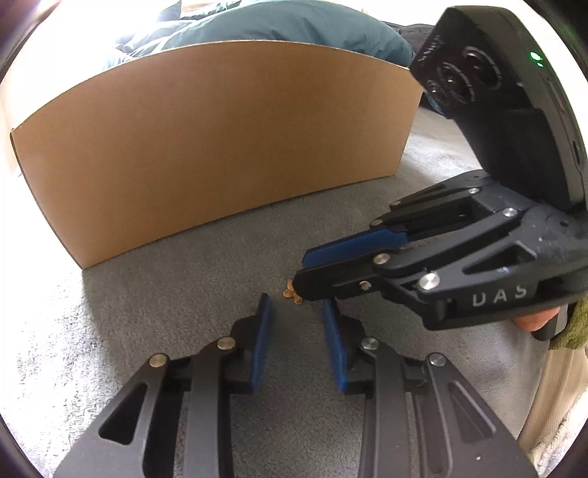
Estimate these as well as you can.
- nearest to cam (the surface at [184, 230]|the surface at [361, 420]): The surface at [361, 420]
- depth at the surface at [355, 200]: 172 mm
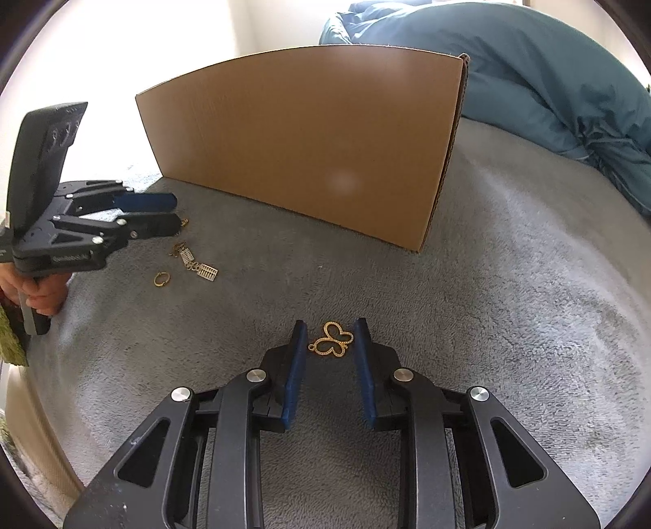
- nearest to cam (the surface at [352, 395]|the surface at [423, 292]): The surface at [352, 395]
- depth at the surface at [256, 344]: 113 mm
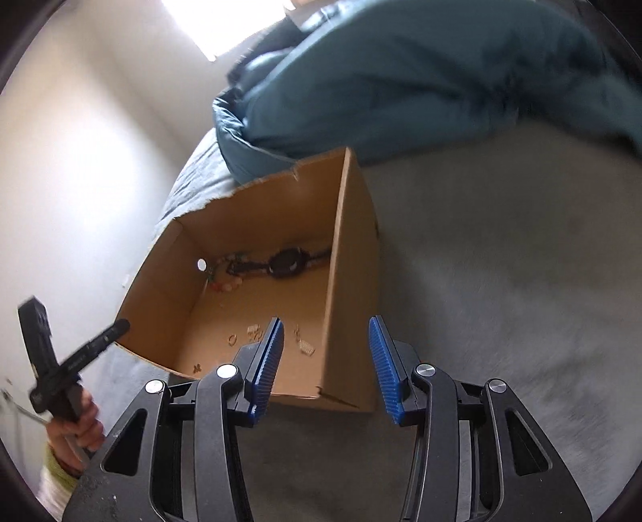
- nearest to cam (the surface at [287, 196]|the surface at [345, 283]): The surface at [345, 283]
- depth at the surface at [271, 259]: 311 mm
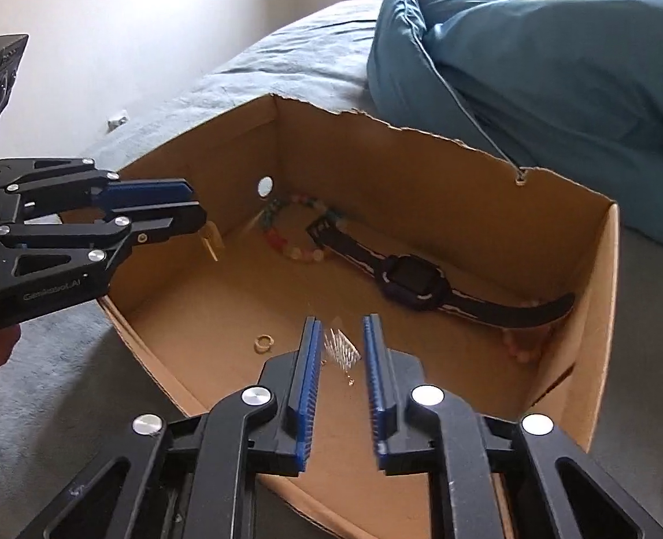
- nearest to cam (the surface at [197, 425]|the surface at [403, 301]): The surface at [197, 425]
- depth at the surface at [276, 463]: 68 mm
